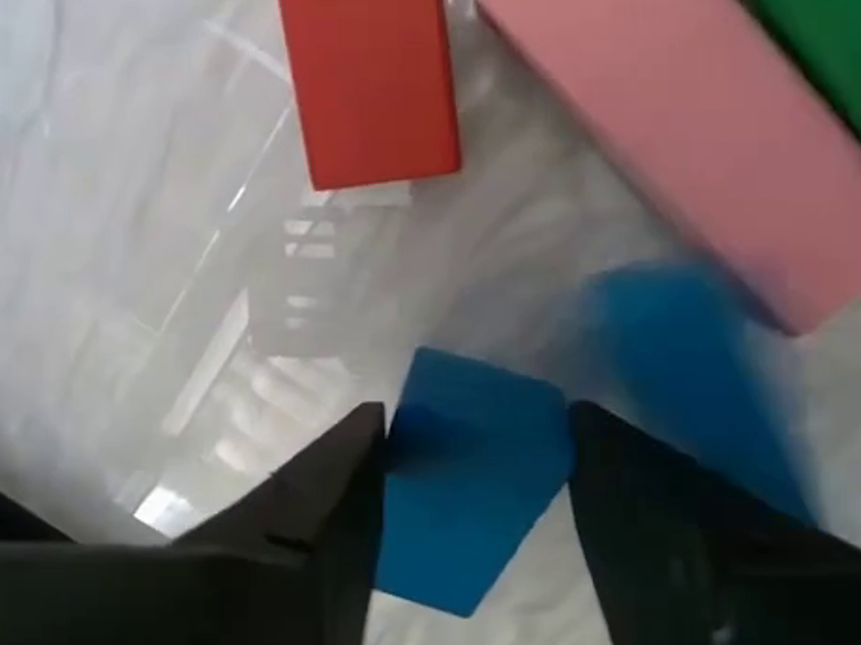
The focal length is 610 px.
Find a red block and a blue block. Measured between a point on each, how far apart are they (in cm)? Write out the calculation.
Red block: pixel (368, 83), depth ≈ 9.0 cm
Blue block: pixel (466, 480), depth ≈ 10.0 cm
Offset in the image plane ≈ 6.3 cm
Depth offset = 10.0 − 9.0 = 1.0 cm
Distance = √(offset in the image plane² + depth offset²) = √(6.3² + 1.0²) = 6.4 cm
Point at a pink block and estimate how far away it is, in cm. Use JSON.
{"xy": [698, 149], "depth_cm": 8.7}
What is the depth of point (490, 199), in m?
0.108
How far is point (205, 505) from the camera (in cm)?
13.6
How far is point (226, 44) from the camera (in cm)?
10.5
